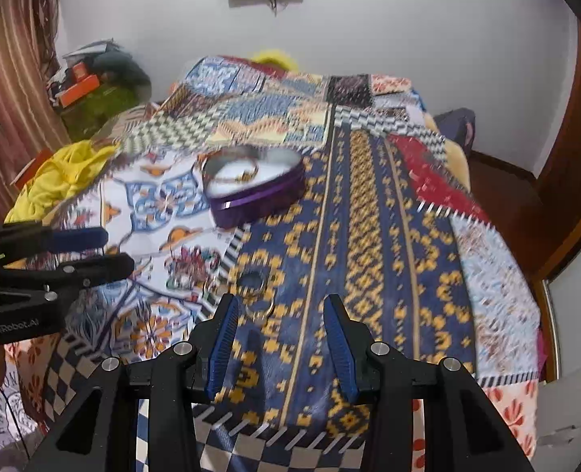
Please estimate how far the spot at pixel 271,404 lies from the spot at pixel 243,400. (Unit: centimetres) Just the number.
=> 1.6
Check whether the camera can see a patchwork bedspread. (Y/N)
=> Y.
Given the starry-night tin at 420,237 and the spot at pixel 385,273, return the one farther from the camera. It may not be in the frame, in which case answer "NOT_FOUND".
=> NOT_FOUND
